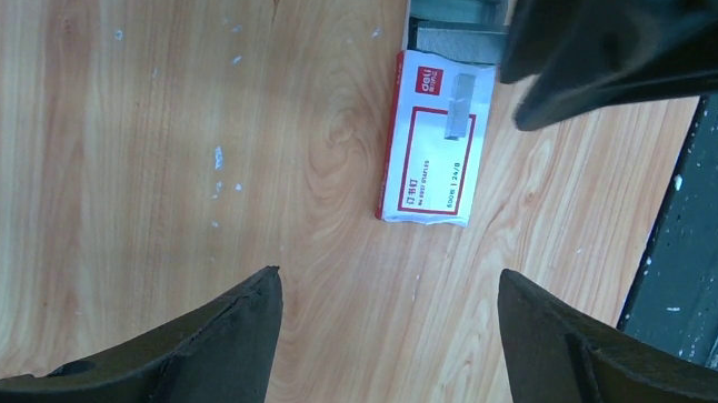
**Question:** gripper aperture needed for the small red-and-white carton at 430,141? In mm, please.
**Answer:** 38 millimeters

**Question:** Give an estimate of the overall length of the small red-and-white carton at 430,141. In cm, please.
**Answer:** 6.6 centimeters

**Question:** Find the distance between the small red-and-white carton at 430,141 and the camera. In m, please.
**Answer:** 0.192 meters

